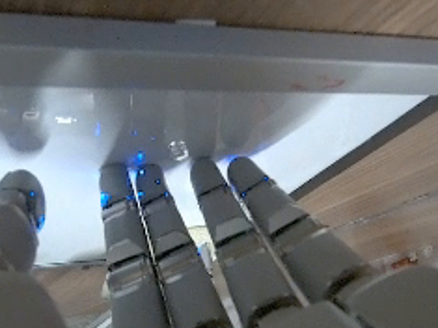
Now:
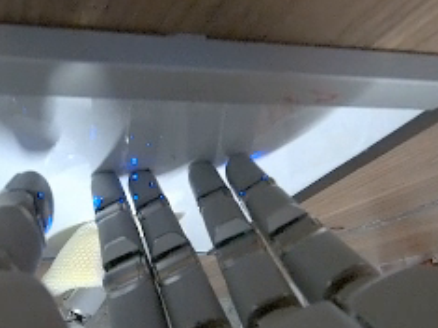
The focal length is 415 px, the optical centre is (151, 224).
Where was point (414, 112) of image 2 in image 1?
[418, 98]
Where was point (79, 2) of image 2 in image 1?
out of view
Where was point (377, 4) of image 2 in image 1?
out of view
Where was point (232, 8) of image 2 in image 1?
out of view
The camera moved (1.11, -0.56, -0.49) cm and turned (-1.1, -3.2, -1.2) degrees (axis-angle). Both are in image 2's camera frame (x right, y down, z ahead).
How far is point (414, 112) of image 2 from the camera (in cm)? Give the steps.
Match in image 1: (418, 98)
Lens distortion: small, but non-square pixels can throw off triangulation
Estimated depth ≈ 16.7 cm
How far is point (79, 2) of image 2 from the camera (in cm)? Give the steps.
Match in image 1: out of view, so can't triangulate
Estimated depth ≈ 11.3 cm
